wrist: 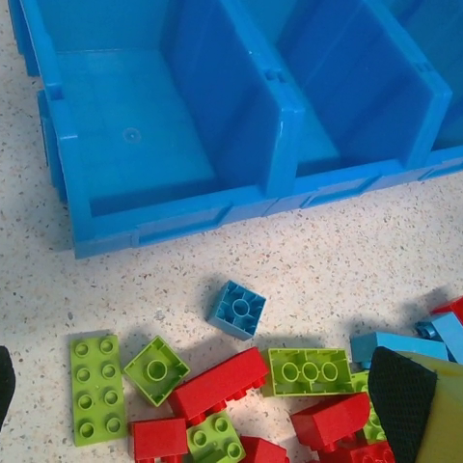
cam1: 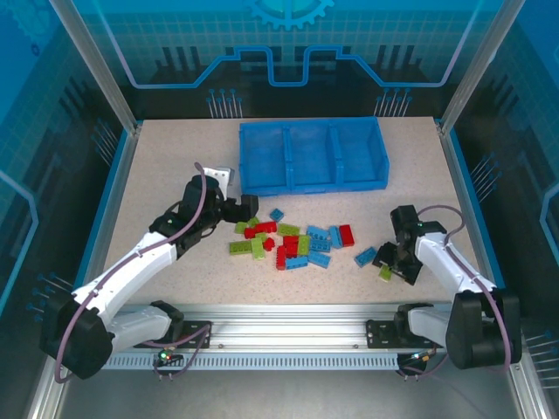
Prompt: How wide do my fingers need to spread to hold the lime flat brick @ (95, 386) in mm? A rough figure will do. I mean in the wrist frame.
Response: 31

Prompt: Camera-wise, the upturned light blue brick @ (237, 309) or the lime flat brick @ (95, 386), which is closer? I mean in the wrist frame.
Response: lime flat brick

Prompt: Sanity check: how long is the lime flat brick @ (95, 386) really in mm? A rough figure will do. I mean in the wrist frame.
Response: 63

